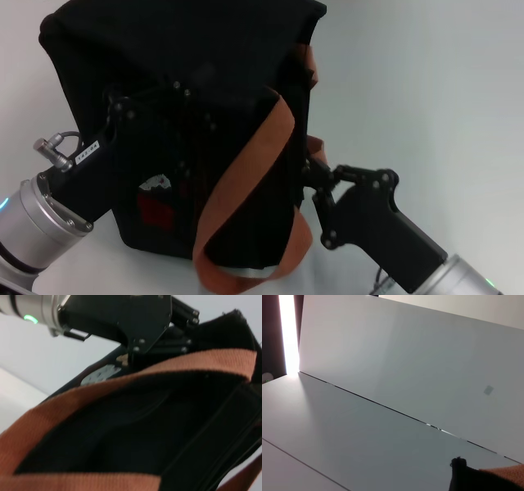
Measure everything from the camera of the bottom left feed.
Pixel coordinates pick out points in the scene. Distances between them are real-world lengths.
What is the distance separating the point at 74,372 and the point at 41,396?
0.127 m

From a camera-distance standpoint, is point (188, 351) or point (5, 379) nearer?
point (188, 351)

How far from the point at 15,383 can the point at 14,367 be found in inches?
2.12

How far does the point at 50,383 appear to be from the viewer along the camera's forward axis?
0.804 meters

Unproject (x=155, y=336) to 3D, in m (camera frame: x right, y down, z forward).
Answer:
(0.017, -0.045, 0.195)

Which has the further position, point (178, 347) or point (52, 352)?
point (52, 352)

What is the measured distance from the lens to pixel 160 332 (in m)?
0.197

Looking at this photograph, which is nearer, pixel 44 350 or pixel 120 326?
pixel 120 326

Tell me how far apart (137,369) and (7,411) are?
648 mm

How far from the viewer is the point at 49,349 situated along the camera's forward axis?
29.23 inches

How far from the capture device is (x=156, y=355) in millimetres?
195

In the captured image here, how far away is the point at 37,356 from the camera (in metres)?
0.740

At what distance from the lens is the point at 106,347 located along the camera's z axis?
31.09 inches

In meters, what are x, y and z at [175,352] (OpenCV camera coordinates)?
(0.032, -0.032, 0.195)

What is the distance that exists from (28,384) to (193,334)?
2.264 feet

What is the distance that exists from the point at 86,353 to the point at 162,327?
61.7 centimetres

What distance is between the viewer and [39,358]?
2.448 feet

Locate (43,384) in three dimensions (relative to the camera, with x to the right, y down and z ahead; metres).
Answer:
(-0.289, -0.029, 0.800)

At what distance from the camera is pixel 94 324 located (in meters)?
0.214

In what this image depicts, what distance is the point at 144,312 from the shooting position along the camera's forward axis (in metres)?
0.206

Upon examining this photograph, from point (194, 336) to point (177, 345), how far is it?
20 mm
